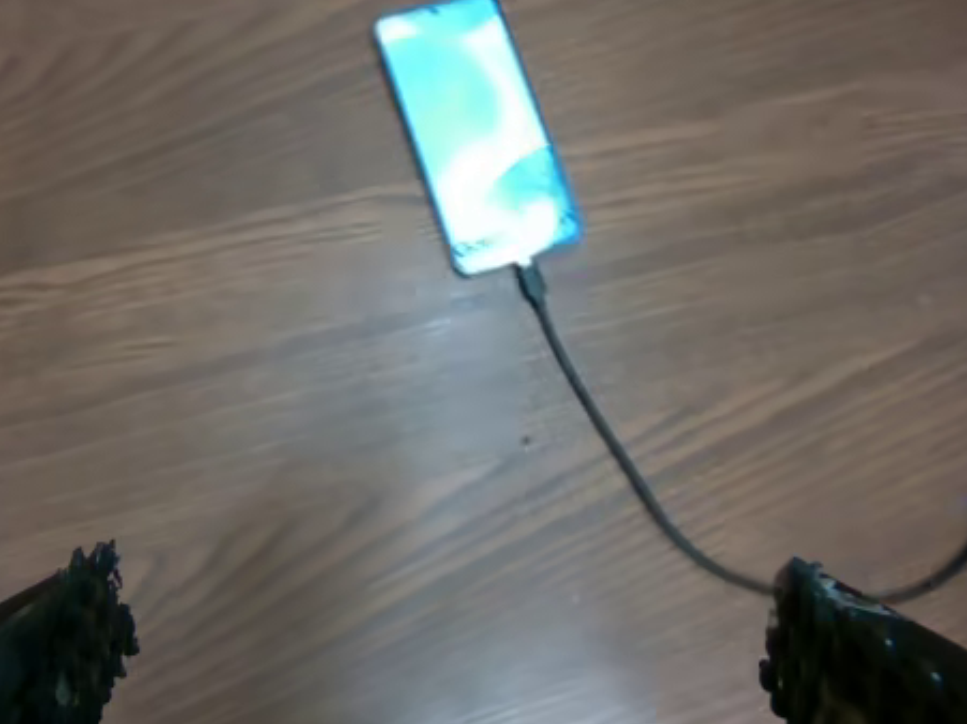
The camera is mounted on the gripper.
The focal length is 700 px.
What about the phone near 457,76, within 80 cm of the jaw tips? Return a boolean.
True
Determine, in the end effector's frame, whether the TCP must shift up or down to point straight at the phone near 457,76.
Up
